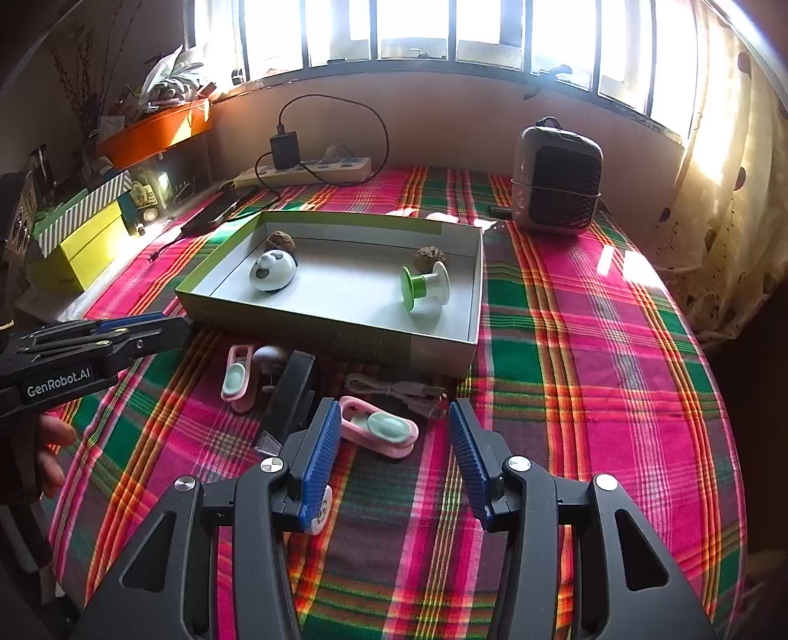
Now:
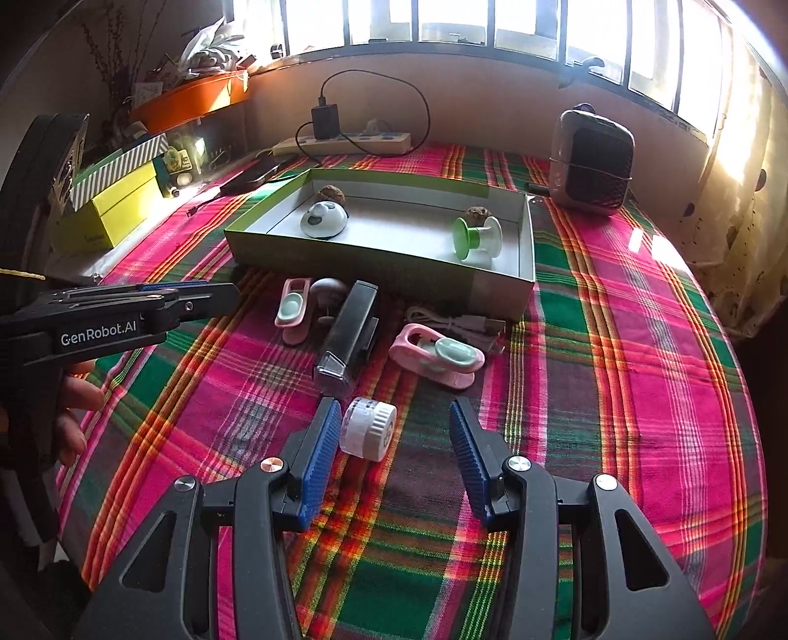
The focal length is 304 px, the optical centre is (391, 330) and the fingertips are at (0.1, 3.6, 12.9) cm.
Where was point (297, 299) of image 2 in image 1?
[240, 370]
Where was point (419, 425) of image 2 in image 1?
[357, 496]
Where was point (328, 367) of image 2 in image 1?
[265, 447]
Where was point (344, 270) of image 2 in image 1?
[286, 334]
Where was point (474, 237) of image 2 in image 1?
[420, 287]
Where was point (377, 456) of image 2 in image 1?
[317, 528]
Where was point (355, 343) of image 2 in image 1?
[291, 420]
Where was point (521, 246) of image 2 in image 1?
[475, 288]
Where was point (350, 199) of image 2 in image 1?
[301, 242]
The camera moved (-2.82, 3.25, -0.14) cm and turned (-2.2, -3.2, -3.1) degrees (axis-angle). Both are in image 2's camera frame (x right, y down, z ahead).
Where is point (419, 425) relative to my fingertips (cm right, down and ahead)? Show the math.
In image 1: (357, 496)
Lens distortion: too large to triangulate
Estimated depth ≈ 14.7 cm
Right of the camera ≈ 1.4 cm
Down from the camera ≈ 4.8 cm
Offset = (right, down, depth) − fingertips = (1.4, 4.8, 14.7) − (0.1, 3.6, 12.9) = (1.3, 1.2, 1.8) cm
Would the fingertips close on that exact spot? maybe
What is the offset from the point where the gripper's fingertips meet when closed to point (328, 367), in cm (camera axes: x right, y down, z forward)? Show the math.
In image 1: (265, 447)
Lens distortion: too large to triangulate
Estimated depth ≈ 14.1 cm
Right of the camera = (x − centre x) × depth / focal length = (328 − 391) × 14.1 / 304 = -2.9 cm
Down from the camera = (y − centre y) × depth / focal length = (367 − 330) × 14.1 / 304 = 1.7 cm
Offset = (right, down, depth) − fingertips = (-2.9, 1.7, 14.1) − (0.1, 3.6, 12.9) = (-3.0, -1.9, 1.2) cm
Would the fingertips close on that exact spot? no
